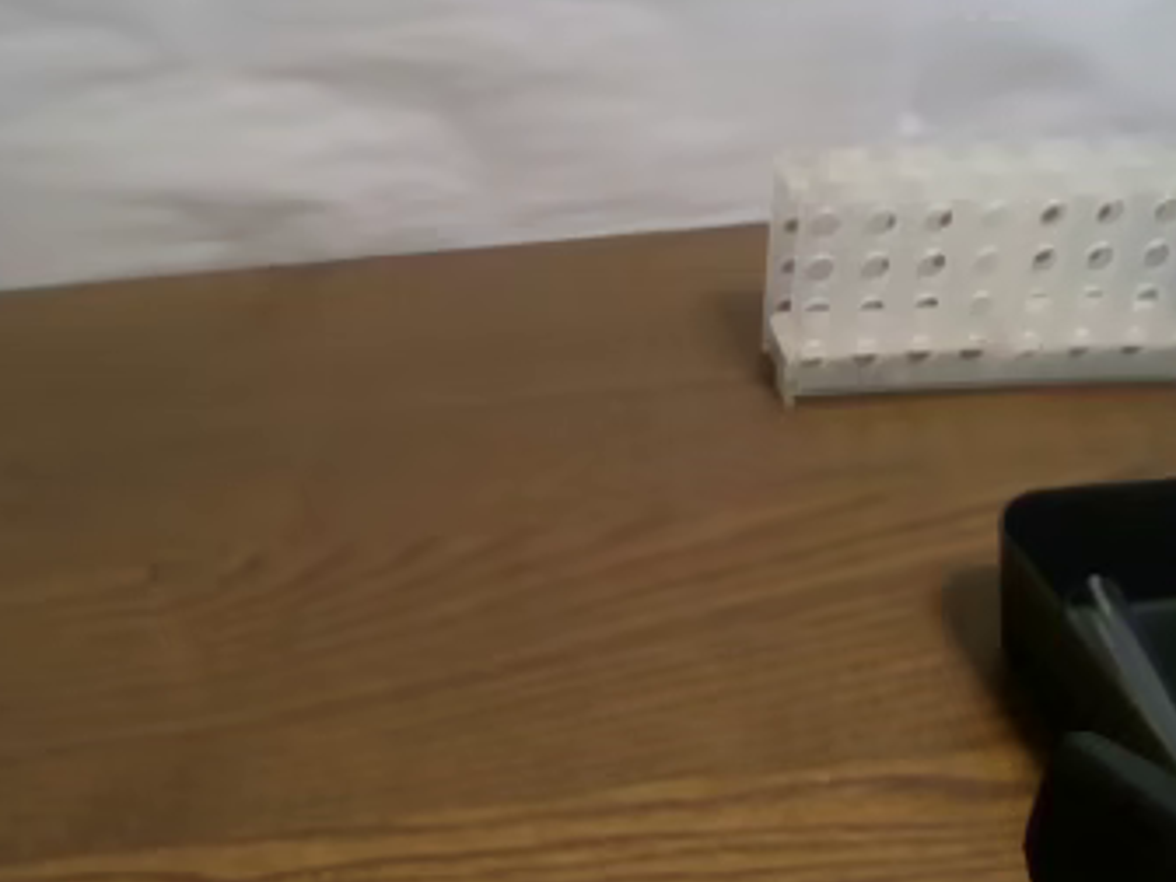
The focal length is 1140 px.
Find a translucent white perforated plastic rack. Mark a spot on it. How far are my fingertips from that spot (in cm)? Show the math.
Where the fingertips would meet: pixel (471, 804), depth: about 9.6 cm
Translucent white perforated plastic rack: pixel (1020, 264), depth: about 46.2 cm
Forward = object depth - fingertip depth = 46.2 - 9.6 = 36.6 cm
Right of the fingertips: about 22.5 cm
Down from the fingertips: about -8.5 cm
Total distance = sqrt(forward^2 + right^2 + down^2) = sqrt(36.6^2 + 22.5^2 + (-8.5)^2) = 43.8 cm
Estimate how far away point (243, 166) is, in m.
0.611
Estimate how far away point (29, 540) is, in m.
0.425
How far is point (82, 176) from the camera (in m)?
0.605
